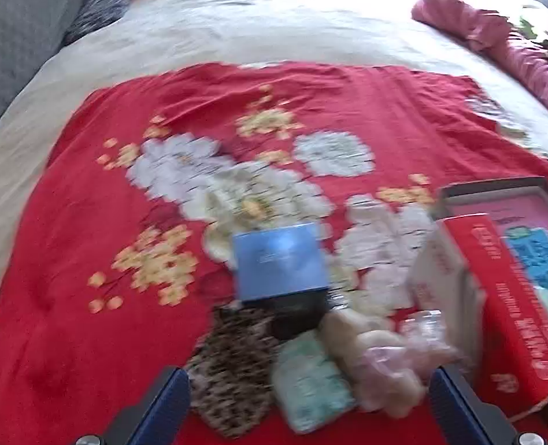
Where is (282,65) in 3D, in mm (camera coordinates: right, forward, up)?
(11, 648, 308)

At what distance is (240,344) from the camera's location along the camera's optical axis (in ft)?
0.86

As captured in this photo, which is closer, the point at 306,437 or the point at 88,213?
the point at 306,437

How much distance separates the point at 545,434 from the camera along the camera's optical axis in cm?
22.1

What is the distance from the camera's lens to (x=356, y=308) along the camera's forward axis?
0.32m

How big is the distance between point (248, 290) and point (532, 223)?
40.1 cm

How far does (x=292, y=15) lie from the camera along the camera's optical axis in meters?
0.99

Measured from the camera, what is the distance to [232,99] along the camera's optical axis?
1.845 ft

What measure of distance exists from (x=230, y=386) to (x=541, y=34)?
4.285 feet

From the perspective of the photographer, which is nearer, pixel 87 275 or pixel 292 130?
pixel 87 275

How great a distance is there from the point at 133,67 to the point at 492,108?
0.78 metres

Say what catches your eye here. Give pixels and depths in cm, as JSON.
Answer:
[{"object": "pink plush", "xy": [382, 367], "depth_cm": 23.9}, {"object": "mint packet", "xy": [313, 384], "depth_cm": 25.5}, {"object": "leopard-print pouch", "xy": [232, 373], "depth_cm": 26.6}]

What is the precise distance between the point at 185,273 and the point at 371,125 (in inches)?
14.55

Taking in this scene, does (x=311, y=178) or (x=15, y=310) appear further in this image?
(x=311, y=178)

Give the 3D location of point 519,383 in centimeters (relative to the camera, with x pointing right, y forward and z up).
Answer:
(17.7, 19.3, -11.2)

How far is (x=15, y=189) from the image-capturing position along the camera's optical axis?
0.45 metres

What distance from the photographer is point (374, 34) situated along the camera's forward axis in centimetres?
89.4

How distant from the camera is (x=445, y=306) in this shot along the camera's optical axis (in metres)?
0.28
